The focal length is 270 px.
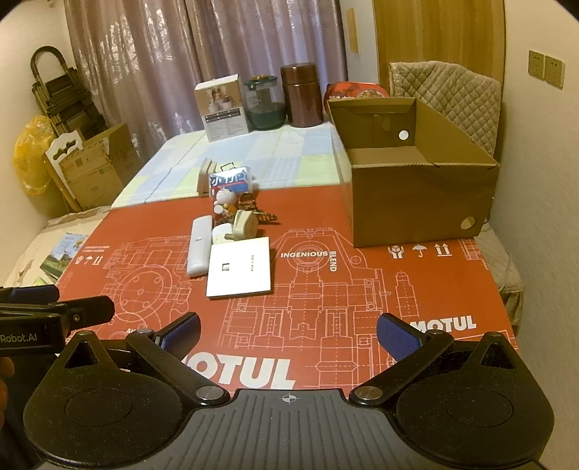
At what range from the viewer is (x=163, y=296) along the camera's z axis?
36.8cm

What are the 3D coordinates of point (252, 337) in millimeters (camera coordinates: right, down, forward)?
(-43, 101, 305)

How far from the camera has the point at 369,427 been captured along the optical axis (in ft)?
0.15

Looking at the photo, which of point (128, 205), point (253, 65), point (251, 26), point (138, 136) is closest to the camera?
point (128, 205)

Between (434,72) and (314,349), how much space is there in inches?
33.54

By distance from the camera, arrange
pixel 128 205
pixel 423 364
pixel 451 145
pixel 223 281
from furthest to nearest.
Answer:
pixel 128 205 → pixel 451 145 → pixel 223 281 → pixel 423 364

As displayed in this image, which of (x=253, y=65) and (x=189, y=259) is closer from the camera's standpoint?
(x=189, y=259)

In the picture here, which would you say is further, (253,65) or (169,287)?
(253,65)

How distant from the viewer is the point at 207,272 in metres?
0.38

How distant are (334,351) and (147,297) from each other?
28.6cm

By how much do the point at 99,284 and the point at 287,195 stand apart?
0.39 m

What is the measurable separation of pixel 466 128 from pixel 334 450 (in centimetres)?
99.5

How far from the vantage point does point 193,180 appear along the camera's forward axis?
617 millimetres

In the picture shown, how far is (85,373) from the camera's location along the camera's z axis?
0.05 meters

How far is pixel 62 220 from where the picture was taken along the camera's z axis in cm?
122.2

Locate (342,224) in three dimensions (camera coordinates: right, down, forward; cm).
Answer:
(8.5, -4.1, 42.2)

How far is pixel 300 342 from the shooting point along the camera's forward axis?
11.48 inches

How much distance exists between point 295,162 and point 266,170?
0.07 m

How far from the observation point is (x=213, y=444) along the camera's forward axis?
0.04 metres

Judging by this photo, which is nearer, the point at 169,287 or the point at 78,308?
the point at 78,308

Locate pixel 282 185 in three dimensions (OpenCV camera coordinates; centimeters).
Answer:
(-1.2, -13.1, 53.2)

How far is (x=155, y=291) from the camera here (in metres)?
0.38

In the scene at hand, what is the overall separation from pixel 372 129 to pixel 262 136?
328mm
